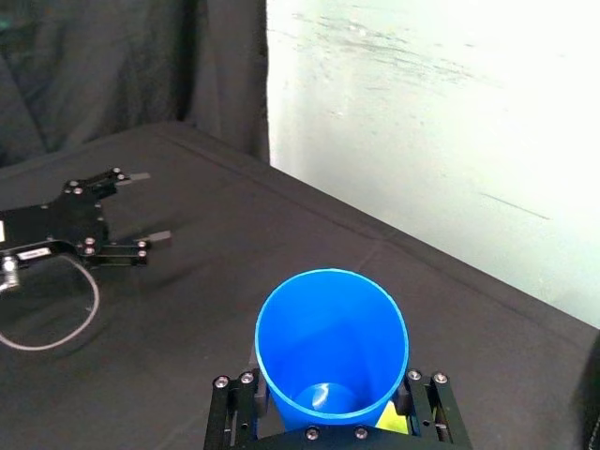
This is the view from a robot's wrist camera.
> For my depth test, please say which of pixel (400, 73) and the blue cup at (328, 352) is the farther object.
Pixel (400, 73).
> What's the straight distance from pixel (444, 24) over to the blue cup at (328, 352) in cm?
62.6 centimeters.
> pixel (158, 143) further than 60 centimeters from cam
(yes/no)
Yes.
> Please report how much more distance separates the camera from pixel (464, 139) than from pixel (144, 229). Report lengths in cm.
15.2 centimeters.
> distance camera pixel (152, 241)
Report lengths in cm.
34.0 centimeters.
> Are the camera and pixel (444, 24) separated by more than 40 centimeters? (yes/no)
Yes.
